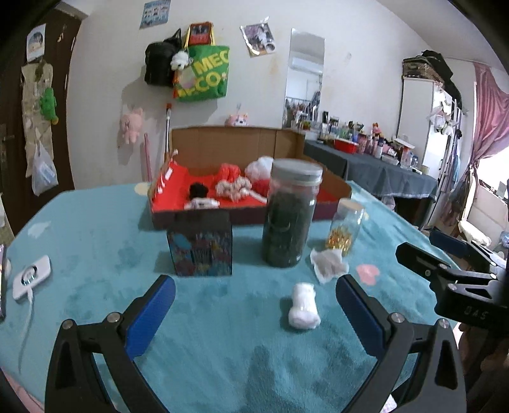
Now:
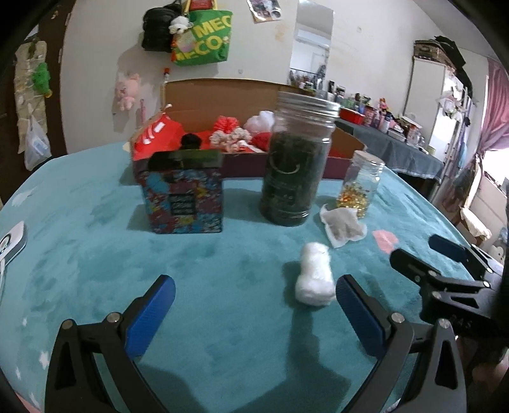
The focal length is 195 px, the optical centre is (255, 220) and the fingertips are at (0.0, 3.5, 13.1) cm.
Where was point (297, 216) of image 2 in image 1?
[291, 261]
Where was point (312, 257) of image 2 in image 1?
[300, 294]
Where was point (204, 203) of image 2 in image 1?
[219, 255]
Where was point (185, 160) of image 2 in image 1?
[202, 224]
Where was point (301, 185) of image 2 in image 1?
[292, 237]
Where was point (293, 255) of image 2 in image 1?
[288, 292]
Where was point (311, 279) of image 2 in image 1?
[299, 310]
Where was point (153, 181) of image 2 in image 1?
[178, 240]
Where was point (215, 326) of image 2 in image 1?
[229, 346]
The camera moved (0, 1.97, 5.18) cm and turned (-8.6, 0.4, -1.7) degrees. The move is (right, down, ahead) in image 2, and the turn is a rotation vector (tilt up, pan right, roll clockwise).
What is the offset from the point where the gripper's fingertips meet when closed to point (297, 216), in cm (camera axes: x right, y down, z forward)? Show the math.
Same point in image 1: (291, 261)
Lens distortion: too large to triangulate
Estimated depth ~ 19.3 cm
Right of the camera = (x - centre x) * depth / focal length = (297 - 255) * 19.3 / 195 = 4.2 cm
Down from the camera = (y - centre y) * depth / focal length = (216 - 220) * 19.3 / 195 = -0.4 cm
Offset = (right, down, depth) - fingertips = (4.2, -0.4, 19.3) - (0.0, 3.5, 13.1) = (4.2, -3.9, 6.2) cm
Would the fingertips close on that exact spot? no
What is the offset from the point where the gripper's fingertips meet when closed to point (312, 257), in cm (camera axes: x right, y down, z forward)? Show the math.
Same point in image 1: (300, 294)
Lens distortion: too large to triangulate
Estimated depth ~ 13.7 cm
Right of the camera ~ 4.2 cm
Down from the camera ~ 2.7 cm
Offset = (right, down, depth) - fingertips = (4.2, 2.7, 13.7) - (0.0, 3.5, 13.1) = (4.2, -0.8, 0.6) cm
Would the fingertips close on that exact spot? maybe
